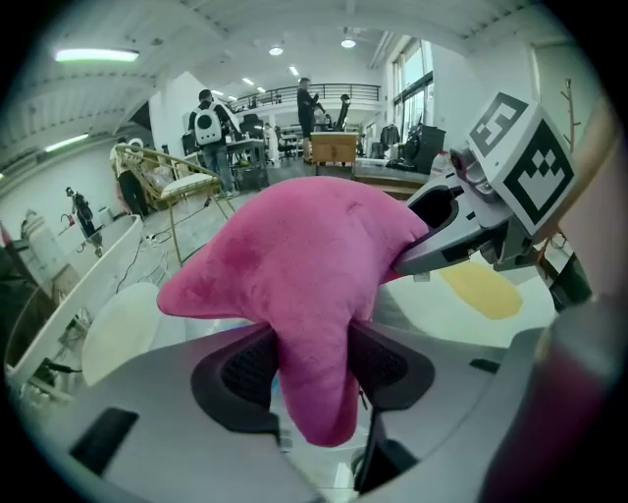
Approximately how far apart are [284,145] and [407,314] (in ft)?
17.36

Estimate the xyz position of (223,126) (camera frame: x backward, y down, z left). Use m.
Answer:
(-1.456, -1.592, 1.172)

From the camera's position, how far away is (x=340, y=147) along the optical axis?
1.73m

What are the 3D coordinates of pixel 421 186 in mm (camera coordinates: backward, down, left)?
(-1853, -915, -1669)

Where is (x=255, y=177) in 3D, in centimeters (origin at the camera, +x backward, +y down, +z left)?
(-233.1, -119.3, 97.0)

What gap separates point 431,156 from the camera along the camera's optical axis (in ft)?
6.55

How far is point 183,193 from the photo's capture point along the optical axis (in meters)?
0.49

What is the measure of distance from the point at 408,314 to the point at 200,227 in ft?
5.51

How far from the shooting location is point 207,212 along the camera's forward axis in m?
1.60

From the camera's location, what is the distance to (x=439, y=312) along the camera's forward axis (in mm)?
306

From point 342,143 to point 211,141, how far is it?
1.74 meters

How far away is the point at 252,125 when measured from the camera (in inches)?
96.44

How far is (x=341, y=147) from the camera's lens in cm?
173.0

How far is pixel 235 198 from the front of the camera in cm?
198.1

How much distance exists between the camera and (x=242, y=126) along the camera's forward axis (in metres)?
2.43
